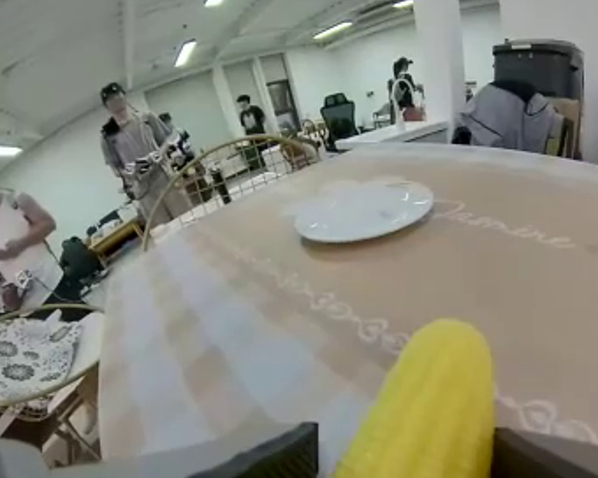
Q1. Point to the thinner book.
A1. I don't see any thinner book in this image.

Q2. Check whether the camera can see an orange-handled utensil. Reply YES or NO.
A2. NO

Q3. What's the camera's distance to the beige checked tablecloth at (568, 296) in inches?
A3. about 4.0 inches

